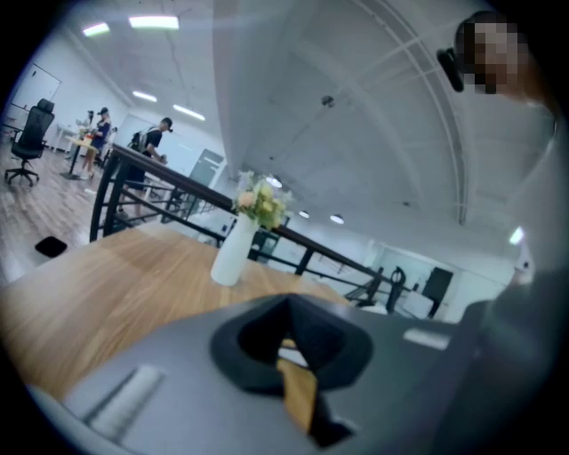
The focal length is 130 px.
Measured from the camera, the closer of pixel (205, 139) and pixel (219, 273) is pixel (219, 273).
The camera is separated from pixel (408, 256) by four hundred seventeen centimetres.
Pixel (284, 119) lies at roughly two hundred sixty-eight centimetres from the camera.
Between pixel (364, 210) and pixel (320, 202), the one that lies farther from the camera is pixel (320, 202).
